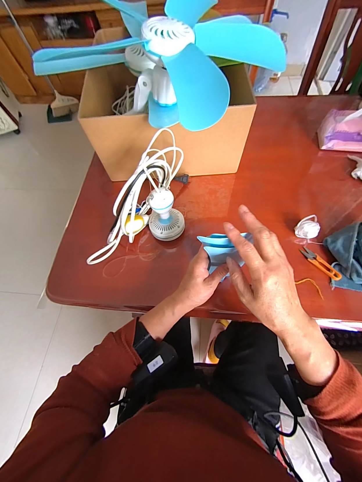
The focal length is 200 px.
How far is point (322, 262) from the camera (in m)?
0.439
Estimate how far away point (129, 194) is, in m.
0.363
